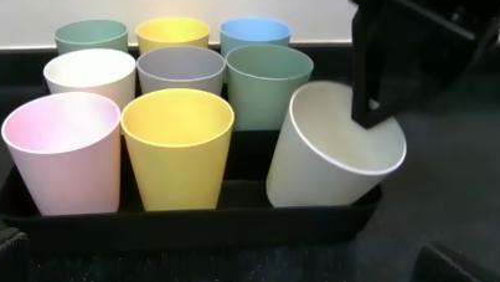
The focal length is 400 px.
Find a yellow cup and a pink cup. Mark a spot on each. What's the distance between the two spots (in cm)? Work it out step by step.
Yellow cup: pixel (176, 119), depth ≈ 31.0 cm
Pink cup: pixel (61, 131), depth ≈ 29.5 cm
Difference across the image ≈ 8.4 cm
Depth difference = 31.0 − 29.5 = 1.5 cm
Total distance = √(difference across the image² + depth difference²) = √(8.4² + 1.5²) = 8.5 cm
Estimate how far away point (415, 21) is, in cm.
19.4
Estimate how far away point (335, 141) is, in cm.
27.8
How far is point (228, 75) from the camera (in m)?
0.345
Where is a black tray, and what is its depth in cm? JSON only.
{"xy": [246, 224], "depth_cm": 27.1}
